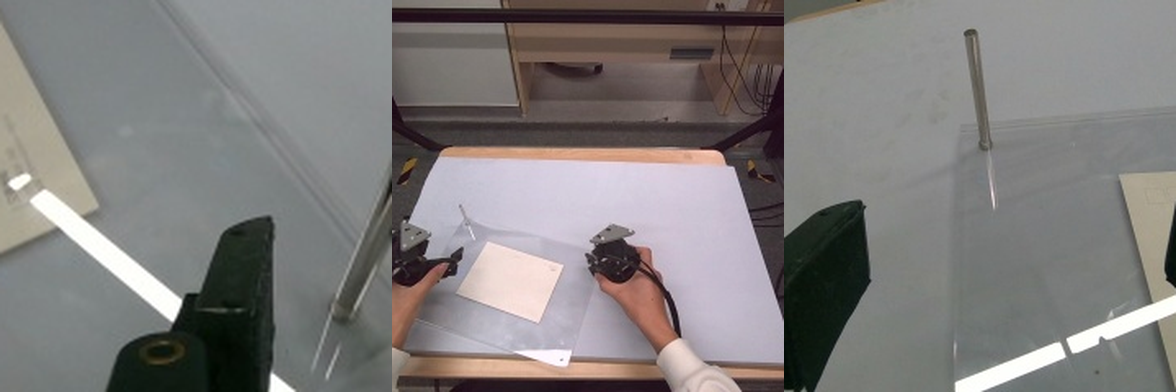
Operator: How far off is point x=168, y=304 from whoever took this picture?
Robot: 13.6 cm
Operator: Point x=107, y=67 — depth?
Robot: 17.9 cm
Operator: How far is point x=21, y=231 from where the picture was taken?
Robot: 14.9 cm
Operator: How far does the camera sit from point x=236, y=71?
Robot: 17.5 cm
